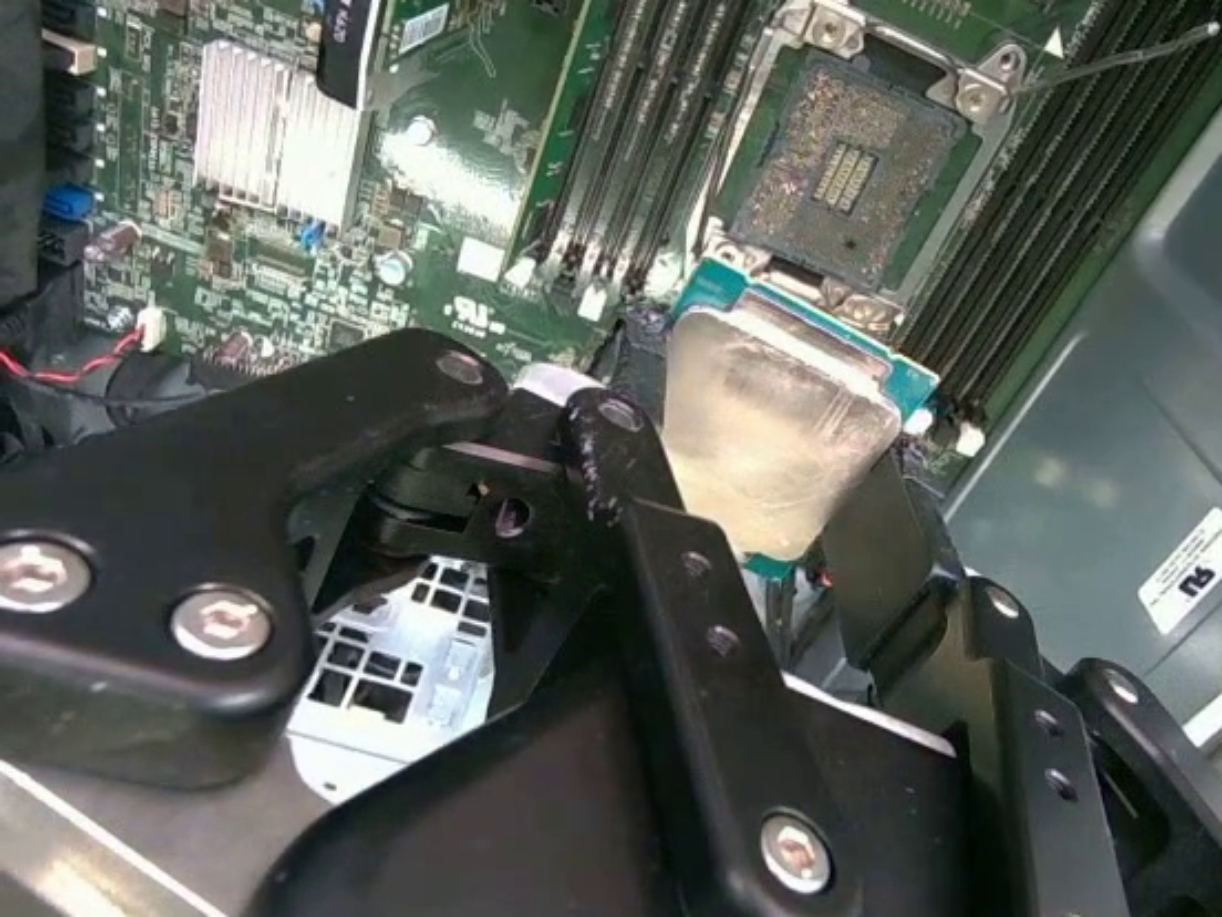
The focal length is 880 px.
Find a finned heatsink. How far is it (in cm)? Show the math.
Position in the image: (277, 147)
Edges: (200, 115), (359, 153)
Size in pixels = sqrt((359 - 200)**2 + (153 - 115)**2) = 163 px
Real size ~ 4.5 cm
Depth = focal length * real size / size in pixels = 880 * 4.5 / 163 = 24.3 cm
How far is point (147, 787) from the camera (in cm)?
5.8
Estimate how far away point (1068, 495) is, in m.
0.27
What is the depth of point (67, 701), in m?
0.05
